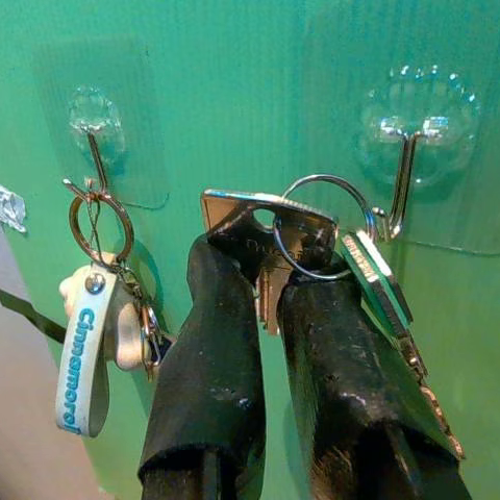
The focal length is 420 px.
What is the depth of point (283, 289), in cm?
9.1
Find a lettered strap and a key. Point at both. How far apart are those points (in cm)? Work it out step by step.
Lettered strap: pixel (81, 400), depth ~ 15.7 cm
Key: pixel (234, 231), depth ~ 9.6 cm
Difference in the image plane ~ 8.3 cm
Depth difference = 15.7 - 9.6 = 6.1 cm
Total distance = sqrt(difference in the image plane**2 + depth difference**2) = sqrt(8.3**2 + 6.1**2) = 10.3 cm
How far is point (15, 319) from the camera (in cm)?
27.9
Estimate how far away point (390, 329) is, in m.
0.076
